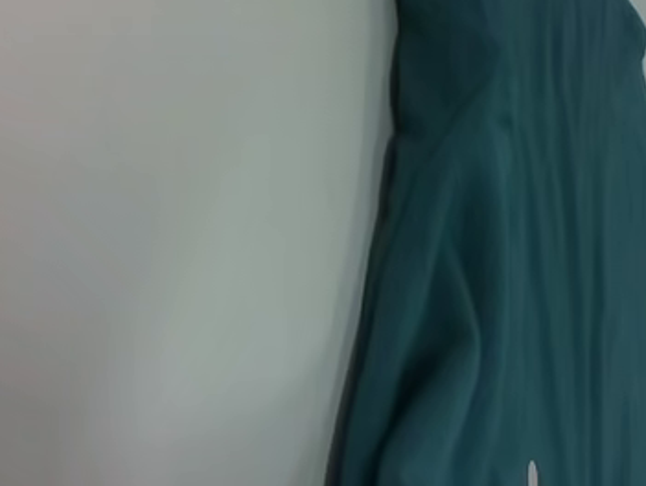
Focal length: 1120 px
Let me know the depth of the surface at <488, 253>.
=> I'd estimate 11.6 inches.
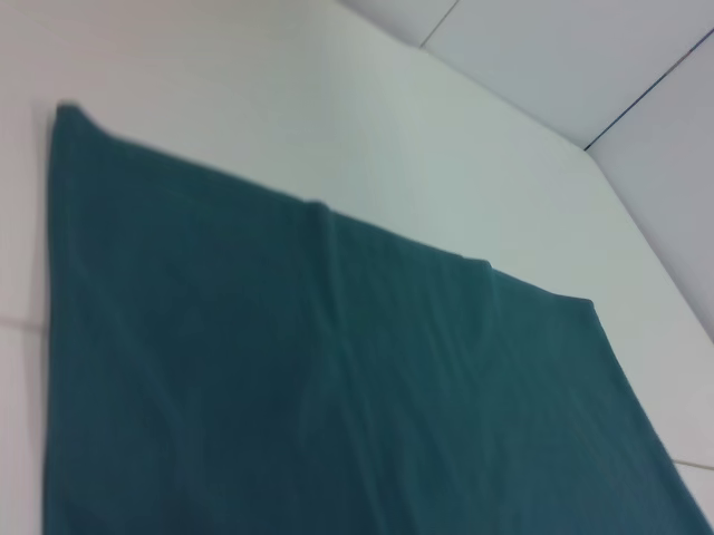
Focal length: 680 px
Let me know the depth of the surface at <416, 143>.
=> I'd estimate 27.8 inches.
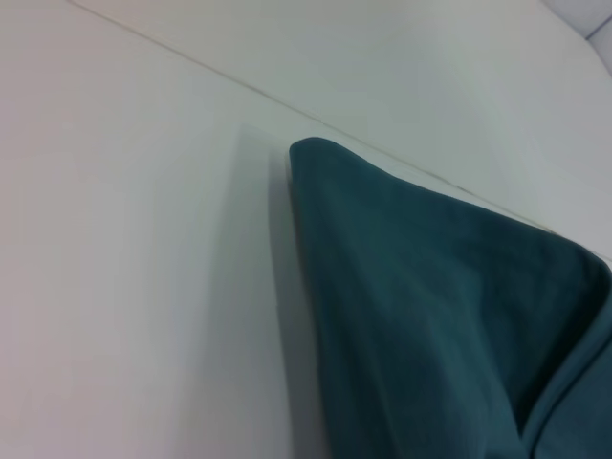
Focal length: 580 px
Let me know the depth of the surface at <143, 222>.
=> I'd estimate 9.1 inches.
